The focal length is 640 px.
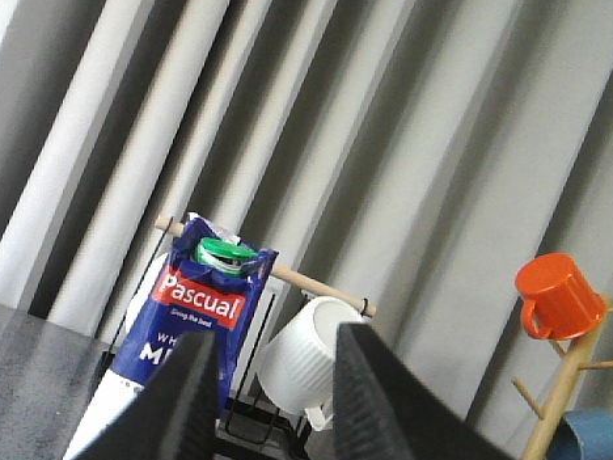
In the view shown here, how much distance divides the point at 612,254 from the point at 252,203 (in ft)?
1.618

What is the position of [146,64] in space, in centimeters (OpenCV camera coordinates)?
(-19.7, -20.3, 78.0)

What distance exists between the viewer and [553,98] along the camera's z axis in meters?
0.852

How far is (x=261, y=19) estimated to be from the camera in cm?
75.6

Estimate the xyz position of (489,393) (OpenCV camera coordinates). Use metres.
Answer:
(0.254, 0.228, 0.916)

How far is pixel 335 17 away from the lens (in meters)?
0.801

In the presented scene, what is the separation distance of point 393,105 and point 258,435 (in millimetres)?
436

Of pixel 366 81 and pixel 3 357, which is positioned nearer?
pixel 3 357

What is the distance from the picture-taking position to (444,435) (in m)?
0.081

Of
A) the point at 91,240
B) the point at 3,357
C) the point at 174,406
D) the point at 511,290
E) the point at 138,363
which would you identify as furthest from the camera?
the point at 511,290

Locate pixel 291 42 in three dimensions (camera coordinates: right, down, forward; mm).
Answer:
(-18, -227, 772)

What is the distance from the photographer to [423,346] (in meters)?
0.891

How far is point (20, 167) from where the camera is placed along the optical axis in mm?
763

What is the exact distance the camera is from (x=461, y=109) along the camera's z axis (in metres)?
0.807

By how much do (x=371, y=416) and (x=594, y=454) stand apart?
735 mm

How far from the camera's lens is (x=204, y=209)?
0.792 metres

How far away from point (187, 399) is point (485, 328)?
83.1 centimetres

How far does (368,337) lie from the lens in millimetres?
110

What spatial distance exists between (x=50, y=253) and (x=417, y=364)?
501 mm

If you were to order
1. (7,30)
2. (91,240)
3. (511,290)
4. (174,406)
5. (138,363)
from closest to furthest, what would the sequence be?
1. (174,406)
2. (138,363)
3. (7,30)
4. (91,240)
5. (511,290)

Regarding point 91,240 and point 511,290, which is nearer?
point 91,240

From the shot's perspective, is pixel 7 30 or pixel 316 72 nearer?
pixel 7 30

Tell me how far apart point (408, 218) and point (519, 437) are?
1.179 ft
